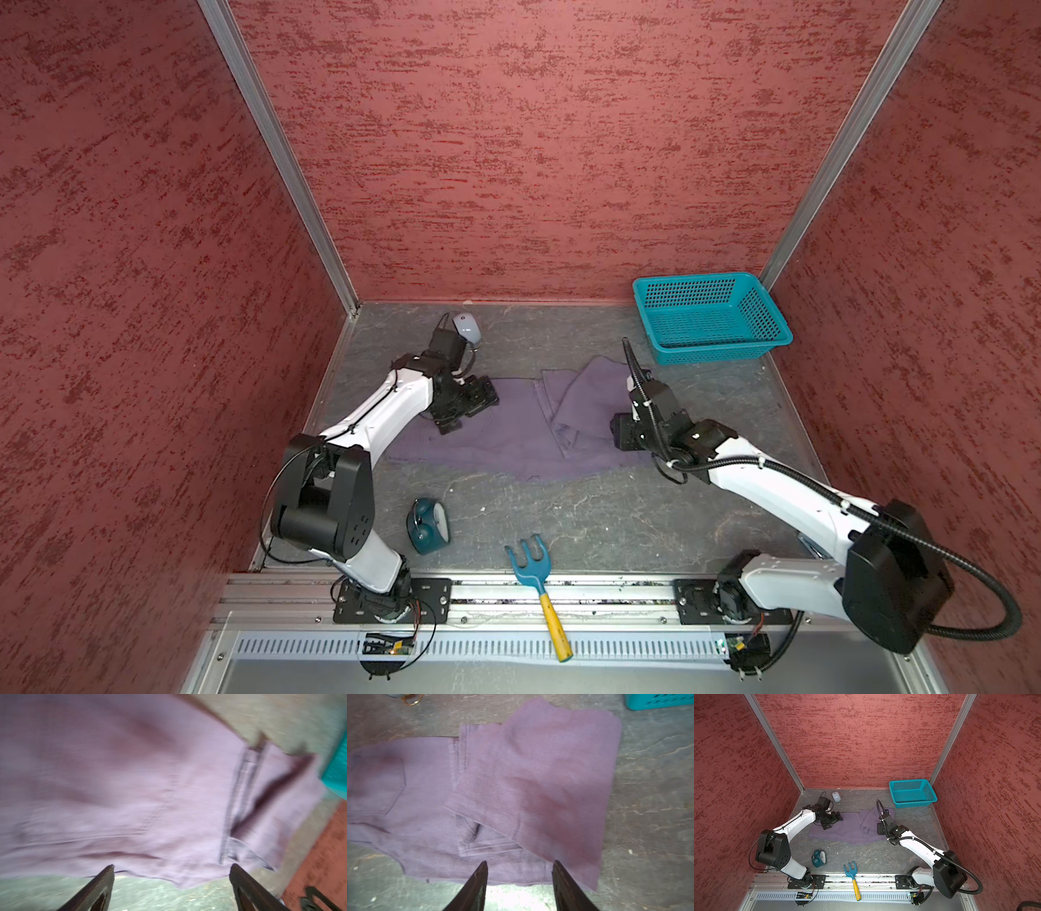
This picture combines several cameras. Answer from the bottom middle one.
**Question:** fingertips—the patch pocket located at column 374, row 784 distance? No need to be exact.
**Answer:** roughly 39 cm

